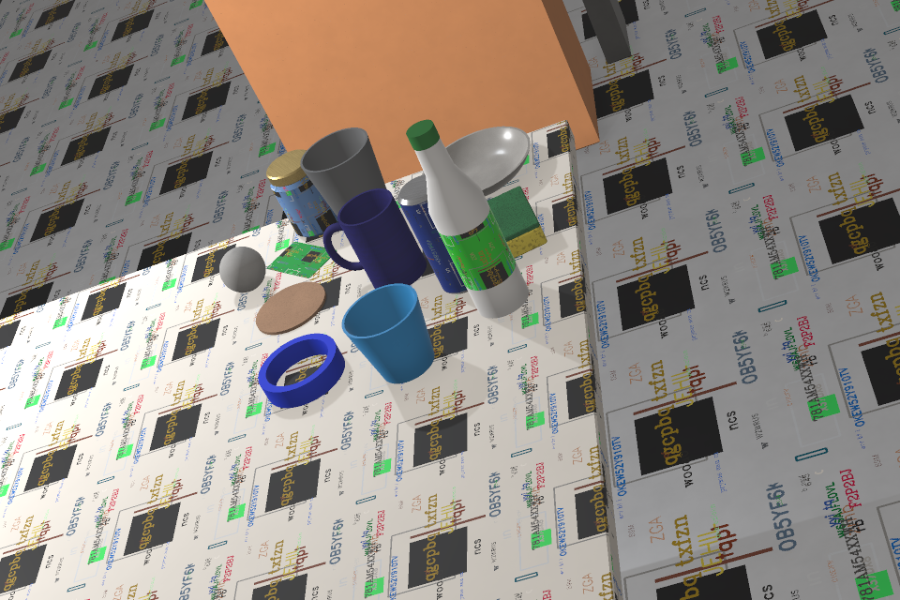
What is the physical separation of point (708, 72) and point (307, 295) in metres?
1.524

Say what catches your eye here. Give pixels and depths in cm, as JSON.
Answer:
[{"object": "mug", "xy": [378, 239], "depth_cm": 178.3}]

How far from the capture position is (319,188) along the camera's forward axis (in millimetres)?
1916

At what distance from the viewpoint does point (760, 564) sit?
83.31 inches

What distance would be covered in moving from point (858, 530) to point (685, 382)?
0.443 metres

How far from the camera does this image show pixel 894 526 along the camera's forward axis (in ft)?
6.810

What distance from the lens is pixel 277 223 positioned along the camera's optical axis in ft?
6.778

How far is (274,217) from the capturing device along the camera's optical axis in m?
3.424

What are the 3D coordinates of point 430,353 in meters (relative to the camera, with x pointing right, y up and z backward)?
(-0.020, -0.057, -1.681)

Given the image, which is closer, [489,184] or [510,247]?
[510,247]

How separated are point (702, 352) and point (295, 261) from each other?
2.653 ft

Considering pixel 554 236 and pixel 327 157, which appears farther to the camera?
pixel 327 157

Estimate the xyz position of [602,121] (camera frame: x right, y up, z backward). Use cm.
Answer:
(30.6, 35.9, -318.8)

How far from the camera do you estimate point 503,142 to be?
6.440 feet

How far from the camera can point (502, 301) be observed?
66.52 inches

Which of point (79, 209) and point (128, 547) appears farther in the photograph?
point (79, 209)

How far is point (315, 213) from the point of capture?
6.472 feet

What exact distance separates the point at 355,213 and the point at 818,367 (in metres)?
0.876
